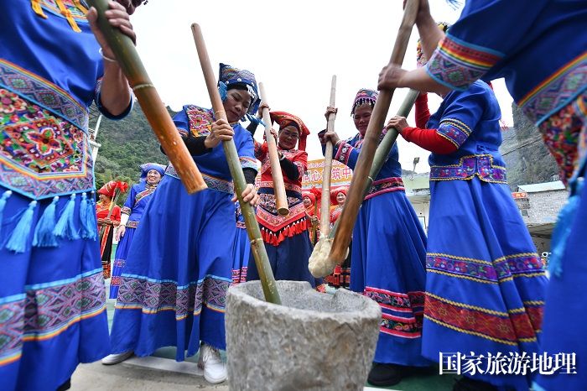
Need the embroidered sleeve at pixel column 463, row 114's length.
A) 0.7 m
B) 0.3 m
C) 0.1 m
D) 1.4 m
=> B
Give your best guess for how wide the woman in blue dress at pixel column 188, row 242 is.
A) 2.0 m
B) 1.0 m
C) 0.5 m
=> C
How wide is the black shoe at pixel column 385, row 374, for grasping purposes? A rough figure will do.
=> 0.1 m.
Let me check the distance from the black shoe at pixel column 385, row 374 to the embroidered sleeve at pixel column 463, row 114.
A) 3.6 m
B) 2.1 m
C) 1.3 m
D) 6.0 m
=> C
